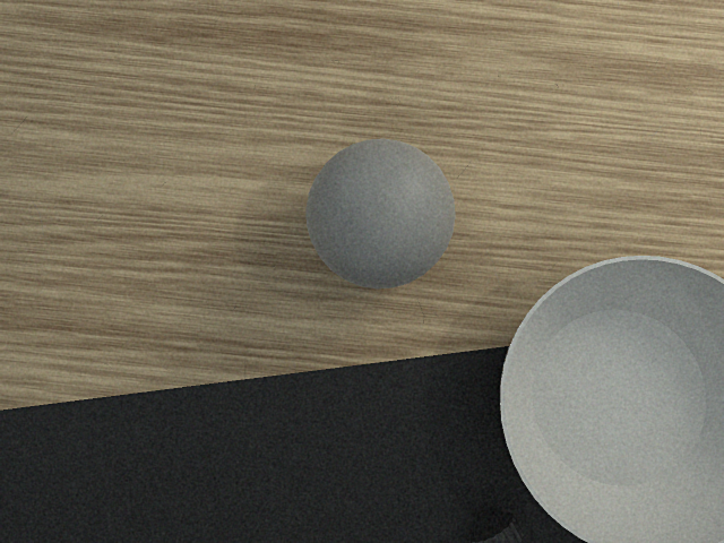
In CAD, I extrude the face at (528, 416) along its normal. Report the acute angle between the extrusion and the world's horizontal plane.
about 47°

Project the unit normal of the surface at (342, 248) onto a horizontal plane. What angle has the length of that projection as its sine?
about 49°

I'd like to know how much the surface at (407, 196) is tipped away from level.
about 20°

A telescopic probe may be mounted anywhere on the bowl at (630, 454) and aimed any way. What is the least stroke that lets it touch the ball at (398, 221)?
about 0.044 m

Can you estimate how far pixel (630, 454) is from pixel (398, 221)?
about 0.159 m

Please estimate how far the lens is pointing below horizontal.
about 84°

